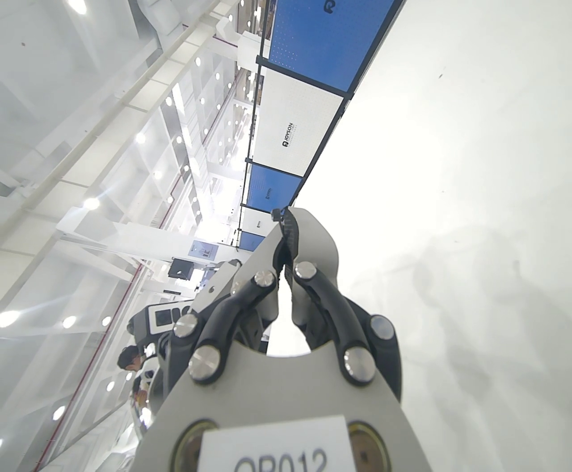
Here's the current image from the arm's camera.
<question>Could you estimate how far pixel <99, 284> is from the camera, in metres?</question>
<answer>Approximately 6.062m.</answer>
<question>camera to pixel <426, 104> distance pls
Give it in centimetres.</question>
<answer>Approximately 19.0cm.</answer>
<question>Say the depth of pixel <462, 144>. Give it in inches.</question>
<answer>Approximately 5.7in.</answer>
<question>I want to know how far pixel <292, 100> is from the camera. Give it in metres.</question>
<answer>Approximately 2.330m.</answer>
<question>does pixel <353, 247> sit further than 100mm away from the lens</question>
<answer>Yes.</answer>
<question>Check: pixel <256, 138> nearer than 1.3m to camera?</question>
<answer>No.</answer>
